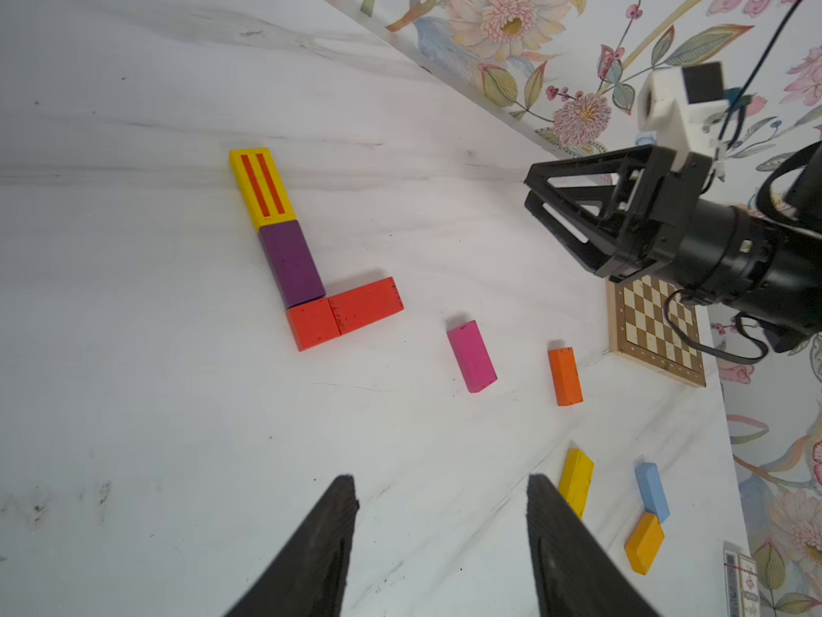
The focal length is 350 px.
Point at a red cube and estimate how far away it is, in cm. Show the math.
Position in the image: (312, 323)
Edges: (305, 303), (321, 343)
Size in the image = sqrt((321 - 305)**2 + (343 - 303)**2) = 43 px
True size ~ 3.0 cm
Depth = focal length * true size / size in the image = 350 * 3.0 / 43 = 24.4 cm
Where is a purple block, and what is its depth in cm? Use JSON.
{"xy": [291, 264], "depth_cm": 26.0}
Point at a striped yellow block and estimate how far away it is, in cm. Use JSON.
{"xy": [262, 186], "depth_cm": 26.1}
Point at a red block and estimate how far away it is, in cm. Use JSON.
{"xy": [368, 305], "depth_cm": 28.5}
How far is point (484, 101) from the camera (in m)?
0.479
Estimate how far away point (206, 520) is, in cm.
21.1
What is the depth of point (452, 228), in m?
0.373
